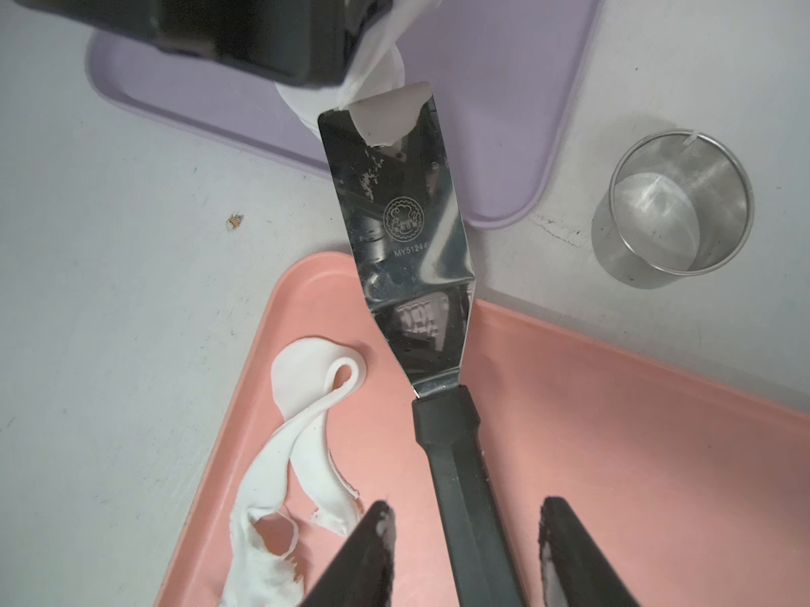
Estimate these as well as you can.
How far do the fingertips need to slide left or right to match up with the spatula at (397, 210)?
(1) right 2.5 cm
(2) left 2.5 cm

2

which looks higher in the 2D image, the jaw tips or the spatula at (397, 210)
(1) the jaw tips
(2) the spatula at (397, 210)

2

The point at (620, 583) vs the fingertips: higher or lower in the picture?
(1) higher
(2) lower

2

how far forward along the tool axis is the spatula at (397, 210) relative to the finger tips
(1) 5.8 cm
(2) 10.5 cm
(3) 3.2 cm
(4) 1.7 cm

2

